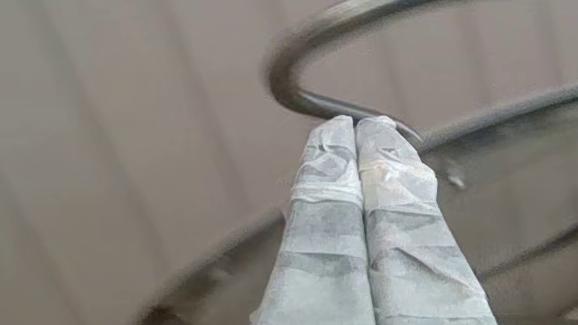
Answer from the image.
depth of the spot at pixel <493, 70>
18.4 in, roughly.
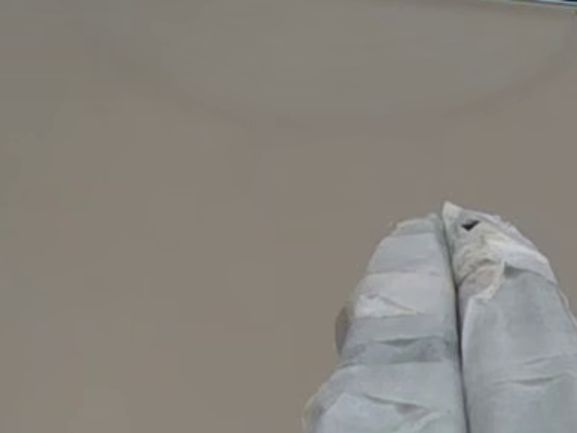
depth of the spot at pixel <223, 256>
12.3 in, roughly.
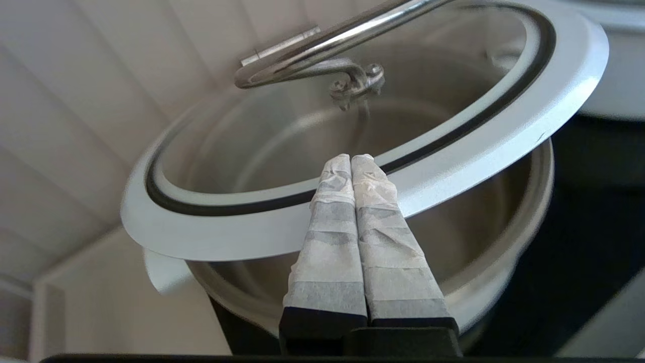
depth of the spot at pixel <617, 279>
10.7 in, roughly.
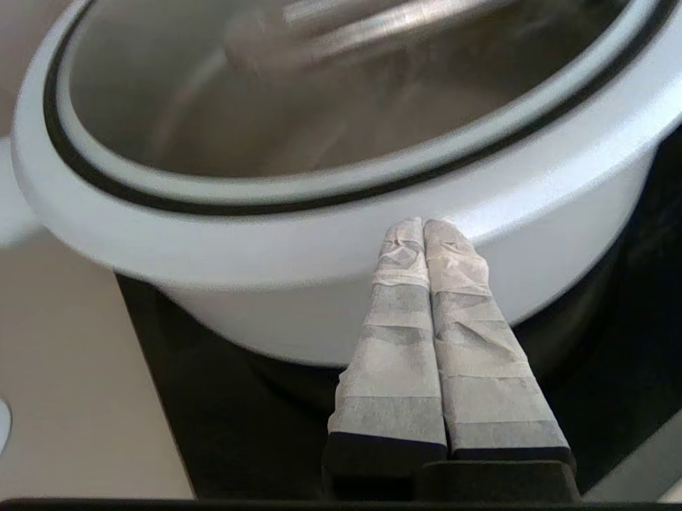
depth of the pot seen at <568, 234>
6.8 in, roughly.
